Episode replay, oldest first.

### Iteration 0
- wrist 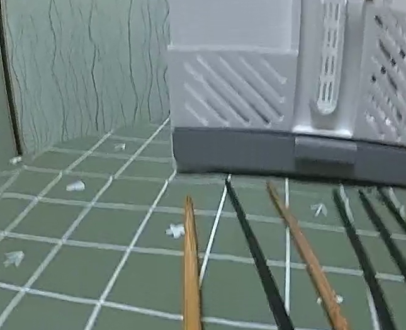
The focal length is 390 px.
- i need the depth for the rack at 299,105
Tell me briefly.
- It's 32.0 centimeters away.

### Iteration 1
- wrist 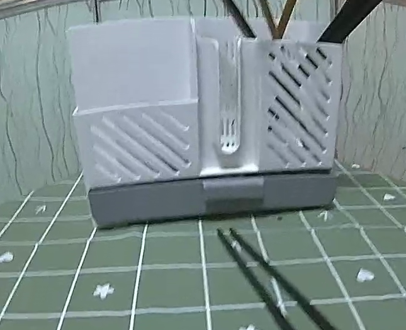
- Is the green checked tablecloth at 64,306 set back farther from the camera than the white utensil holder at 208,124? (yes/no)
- No.
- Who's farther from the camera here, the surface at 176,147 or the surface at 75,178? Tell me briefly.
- The surface at 75,178, it's more distant.
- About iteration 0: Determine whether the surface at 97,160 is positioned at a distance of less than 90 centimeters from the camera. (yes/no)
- Yes.
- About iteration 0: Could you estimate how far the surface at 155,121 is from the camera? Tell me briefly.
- Roughly 48.8 centimeters.
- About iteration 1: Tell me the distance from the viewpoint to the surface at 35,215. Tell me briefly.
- Roughly 37.6 centimeters from the viewpoint.
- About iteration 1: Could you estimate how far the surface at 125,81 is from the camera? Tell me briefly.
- It's roughly 32.7 centimeters from the lens.
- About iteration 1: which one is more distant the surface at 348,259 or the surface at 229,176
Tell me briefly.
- The surface at 229,176.
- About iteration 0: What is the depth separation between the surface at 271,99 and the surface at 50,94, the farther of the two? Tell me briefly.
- My estimate is 51.5 centimeters.
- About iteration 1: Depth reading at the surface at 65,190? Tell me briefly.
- Depth: 44.1 centimeters.
